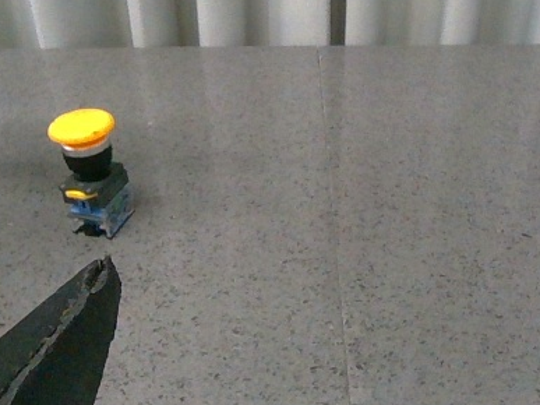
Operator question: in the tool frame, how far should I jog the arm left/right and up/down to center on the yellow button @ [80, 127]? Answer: left by 12.7 cm and down by 8.4 cm
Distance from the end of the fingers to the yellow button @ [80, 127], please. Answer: roughly 26.2 cm
